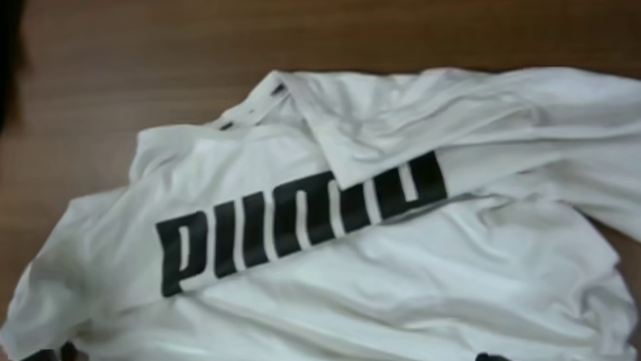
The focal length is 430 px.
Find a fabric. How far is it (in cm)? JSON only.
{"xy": [284, 288], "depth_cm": 37.0}
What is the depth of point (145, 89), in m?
0.424
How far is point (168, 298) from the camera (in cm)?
40.1
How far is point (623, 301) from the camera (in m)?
0.294
